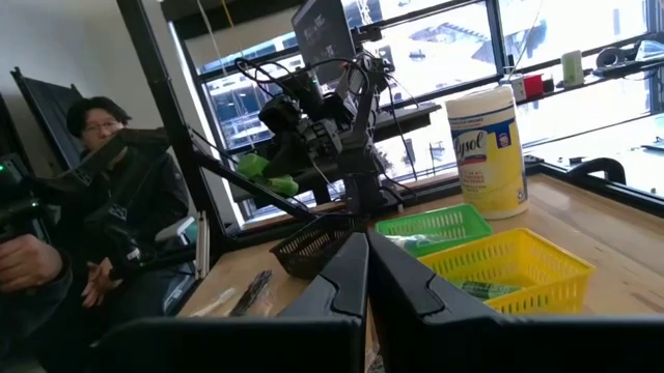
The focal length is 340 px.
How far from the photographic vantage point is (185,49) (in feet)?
9.920

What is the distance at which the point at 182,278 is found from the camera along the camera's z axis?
79.3 cm

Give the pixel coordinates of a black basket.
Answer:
[306, 252]

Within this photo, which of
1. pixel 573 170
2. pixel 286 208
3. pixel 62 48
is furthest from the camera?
pixel 62 48

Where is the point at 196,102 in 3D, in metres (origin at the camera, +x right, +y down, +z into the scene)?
(-1.312, -0.789, 3.098)

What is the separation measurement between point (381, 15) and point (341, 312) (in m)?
3.633

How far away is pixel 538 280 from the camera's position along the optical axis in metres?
0.371

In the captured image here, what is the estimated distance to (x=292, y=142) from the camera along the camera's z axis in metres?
0.522

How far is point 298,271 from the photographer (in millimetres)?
543

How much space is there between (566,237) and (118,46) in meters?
3.396

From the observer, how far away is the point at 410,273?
7.5cm

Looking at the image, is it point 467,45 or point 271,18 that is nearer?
point 271,18

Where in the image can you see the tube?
(283,185)

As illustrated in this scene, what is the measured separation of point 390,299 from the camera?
76mm

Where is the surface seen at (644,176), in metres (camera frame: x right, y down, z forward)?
(2.074, -0.074, 2.270)

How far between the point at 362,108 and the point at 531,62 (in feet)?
10.640

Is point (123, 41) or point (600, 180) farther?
point (123, 41)

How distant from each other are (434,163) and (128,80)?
2840mm

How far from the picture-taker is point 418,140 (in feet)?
10.749
